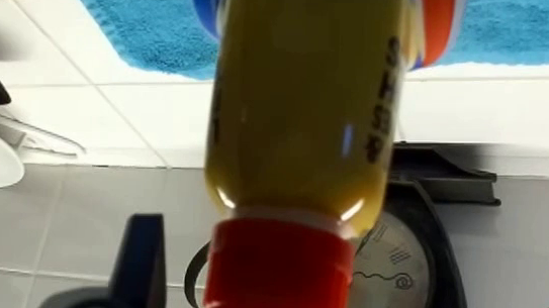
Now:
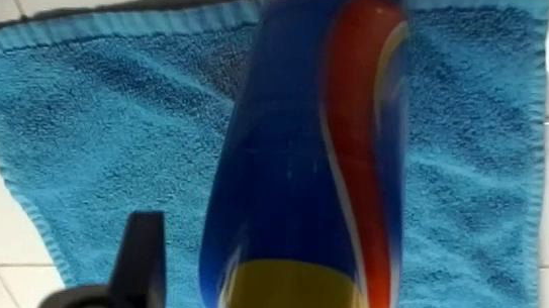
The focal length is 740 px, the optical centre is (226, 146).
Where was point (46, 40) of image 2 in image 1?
out of view
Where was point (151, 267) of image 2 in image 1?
on the gripper
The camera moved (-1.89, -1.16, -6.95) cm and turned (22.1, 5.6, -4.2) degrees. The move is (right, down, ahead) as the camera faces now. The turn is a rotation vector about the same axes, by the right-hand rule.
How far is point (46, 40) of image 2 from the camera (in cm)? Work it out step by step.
In image 1: out of view, so can't triangulate
Depth ≈ 39.5 cm
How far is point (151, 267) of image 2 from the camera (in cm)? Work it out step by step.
In image 1: it moves with the camera, so can't triangulate
Depth ≈ 13.3 cm
